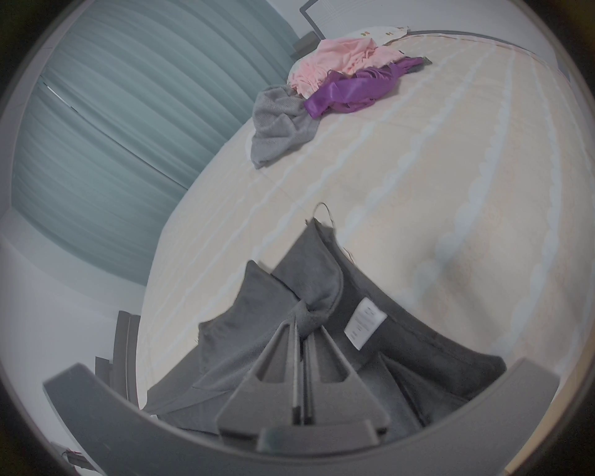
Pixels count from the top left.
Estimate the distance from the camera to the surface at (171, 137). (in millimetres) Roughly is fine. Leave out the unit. 980
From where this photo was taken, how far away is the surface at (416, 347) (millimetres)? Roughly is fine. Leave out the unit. 74
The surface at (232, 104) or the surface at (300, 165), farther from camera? surface at (232, 104)
